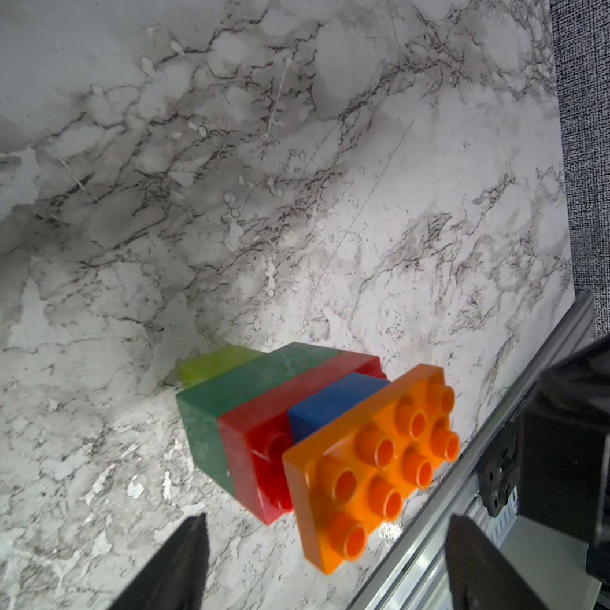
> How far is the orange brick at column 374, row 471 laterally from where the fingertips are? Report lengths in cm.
Right 1.5 cm.
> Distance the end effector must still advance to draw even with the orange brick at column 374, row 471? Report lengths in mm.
17 mm.
